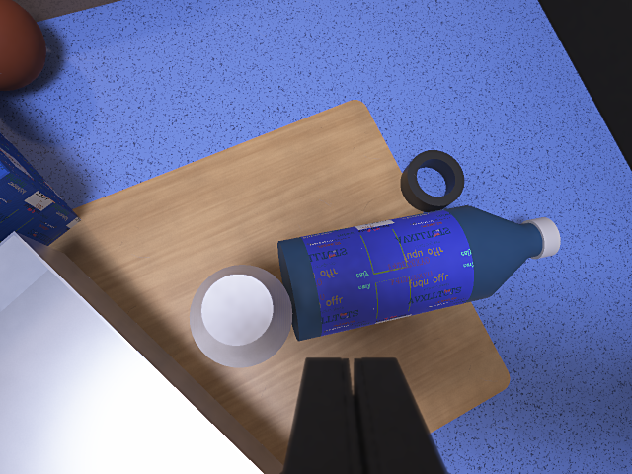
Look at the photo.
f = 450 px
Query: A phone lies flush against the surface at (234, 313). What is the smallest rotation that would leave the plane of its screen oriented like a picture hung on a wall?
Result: 90 degrees.
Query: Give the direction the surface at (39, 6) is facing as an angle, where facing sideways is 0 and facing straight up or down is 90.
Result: 0 degrees.
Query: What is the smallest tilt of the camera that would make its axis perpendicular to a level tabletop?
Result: 15 degrees.
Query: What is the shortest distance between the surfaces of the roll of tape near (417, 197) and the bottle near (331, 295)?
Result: 1 cm.
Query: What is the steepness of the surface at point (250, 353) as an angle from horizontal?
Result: 66 degrees.
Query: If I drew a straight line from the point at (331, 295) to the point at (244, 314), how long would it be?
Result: 10 cm.
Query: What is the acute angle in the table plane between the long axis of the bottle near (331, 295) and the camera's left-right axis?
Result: 13 degrees.
